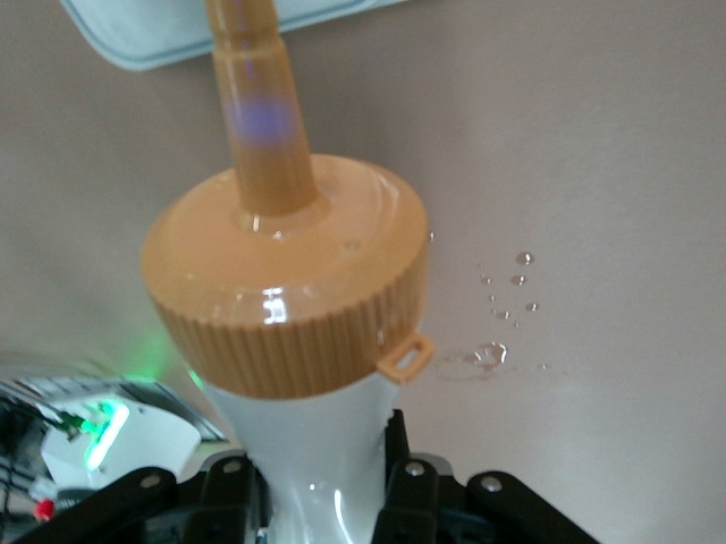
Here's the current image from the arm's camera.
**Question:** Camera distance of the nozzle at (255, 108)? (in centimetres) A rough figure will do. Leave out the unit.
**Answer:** 7

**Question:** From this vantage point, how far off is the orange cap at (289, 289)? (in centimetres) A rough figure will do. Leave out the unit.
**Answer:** 7

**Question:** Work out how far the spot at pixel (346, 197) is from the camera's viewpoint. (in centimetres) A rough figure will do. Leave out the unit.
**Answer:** 8

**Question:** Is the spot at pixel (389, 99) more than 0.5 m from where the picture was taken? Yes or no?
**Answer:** No

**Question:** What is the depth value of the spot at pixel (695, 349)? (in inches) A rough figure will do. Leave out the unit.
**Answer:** 15

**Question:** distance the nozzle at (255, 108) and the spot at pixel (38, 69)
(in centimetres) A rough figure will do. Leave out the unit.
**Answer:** 27

